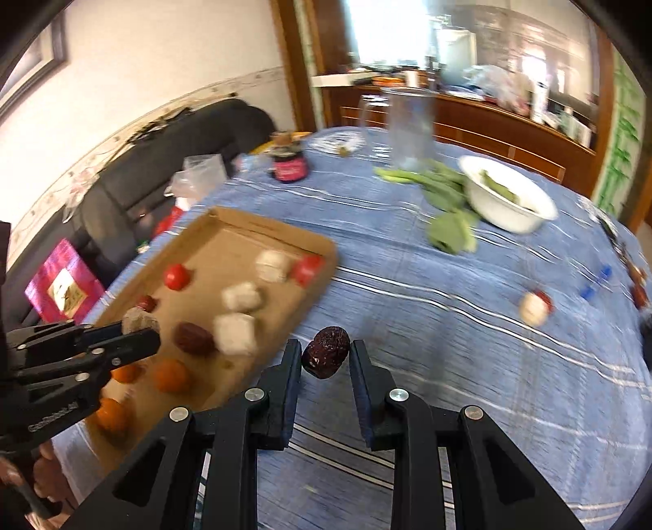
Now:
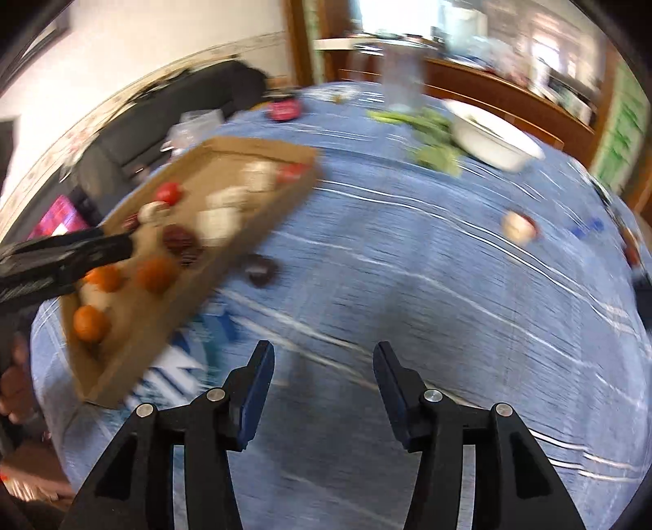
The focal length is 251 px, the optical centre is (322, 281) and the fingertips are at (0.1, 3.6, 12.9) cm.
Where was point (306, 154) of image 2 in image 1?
[319, 243]
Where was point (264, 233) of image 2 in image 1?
[284, 341]
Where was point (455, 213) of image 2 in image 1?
[472, 301]
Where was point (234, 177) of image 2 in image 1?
[244, 260]
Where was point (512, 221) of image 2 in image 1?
[528, 304]
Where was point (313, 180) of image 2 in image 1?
[328, 273]
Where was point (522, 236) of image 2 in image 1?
[536, 317]
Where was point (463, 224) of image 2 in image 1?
[479, 313]
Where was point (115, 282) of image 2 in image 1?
[131, 372]
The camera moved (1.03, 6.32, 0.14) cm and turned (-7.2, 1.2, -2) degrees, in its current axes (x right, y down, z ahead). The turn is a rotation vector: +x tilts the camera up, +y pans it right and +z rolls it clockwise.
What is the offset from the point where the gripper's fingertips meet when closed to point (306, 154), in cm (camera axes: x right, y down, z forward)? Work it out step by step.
Match in image 1: (319, 243)
Lens distortion: too large to triangulate
Depth by eye ≈ 23.0 cm
Right of the camera ≈ -1.6 cm
Down from the camera ≈ -12.8 cm
From the fingertips = (right, down, depth) − fingertips = (-1.6, -12.8, 23.0) − (0.1, 3.6, 12.9) = (-1.7, -16.4, 10.1) cm
Between the fingers? no
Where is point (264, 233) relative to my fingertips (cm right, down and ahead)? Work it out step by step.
Match in image 1: (284, 341)
Lens distortion: small
With the camera's turn undone = (284, 341) rotated by (7.2, -1.2, 2) degrees = (278, 307)
Disparity in y = 307 − 233 = 74 px
Pixels from centre = 307 − 281 = 26 px
Depth = (focal length × move down − pixels from centre × move ahead) / disparity = (251 × 6.32 − 26 × 0.14) / 74 = (1586.32 − 3.64) / 74 = 1582.68 / 74 = 21.4 cm
Right of the camera ≈ -5.1 cm
Down from the camera ≈ -4.2 cm
From the fingertips = (right, down, depth) − fingertips = (-5.1, -4.2, 21.4) − (0.1, 3.6, 12.9) = (-5.2, -7.8, 8.5) cm
Between the fingers? no
